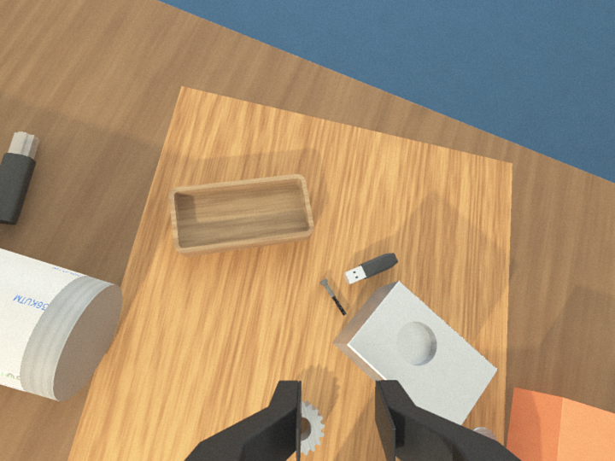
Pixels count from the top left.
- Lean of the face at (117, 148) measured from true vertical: 90 deg
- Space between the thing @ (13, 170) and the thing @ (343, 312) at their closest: 18.8 centimetres
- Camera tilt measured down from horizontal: 73 deg
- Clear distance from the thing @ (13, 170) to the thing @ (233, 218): 8.6 centimetres
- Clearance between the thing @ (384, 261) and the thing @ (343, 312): 1.0 centimetres
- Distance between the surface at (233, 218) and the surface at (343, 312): 9.4 centimetres
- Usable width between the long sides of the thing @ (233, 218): 3.7 centimetres
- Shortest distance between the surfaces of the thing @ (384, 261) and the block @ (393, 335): 0.8 centimetres
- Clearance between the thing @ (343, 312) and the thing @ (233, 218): 2.9 centimetres
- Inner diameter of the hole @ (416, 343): 2.3 centimetres
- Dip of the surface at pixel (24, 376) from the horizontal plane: 42 deg
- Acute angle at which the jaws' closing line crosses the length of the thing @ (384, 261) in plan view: 23 deg
